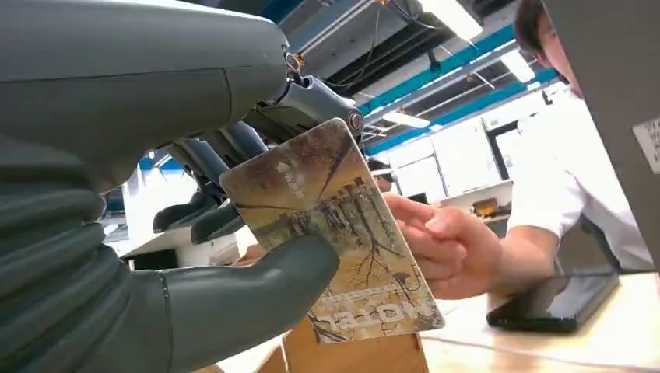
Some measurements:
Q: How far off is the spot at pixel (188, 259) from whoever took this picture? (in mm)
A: 921 mm
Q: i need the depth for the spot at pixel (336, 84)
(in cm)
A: 337.8 cm
